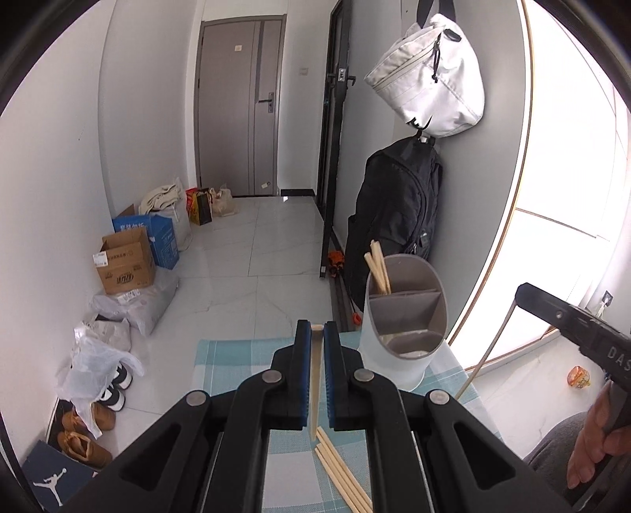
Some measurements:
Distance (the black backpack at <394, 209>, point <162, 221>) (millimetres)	1199
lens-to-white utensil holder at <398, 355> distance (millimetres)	255
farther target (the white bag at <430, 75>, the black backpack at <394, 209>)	black backpack
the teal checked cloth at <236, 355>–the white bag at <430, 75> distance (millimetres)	581
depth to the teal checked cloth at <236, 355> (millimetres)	362
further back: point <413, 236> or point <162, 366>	point <162, 366>
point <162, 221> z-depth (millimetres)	1123
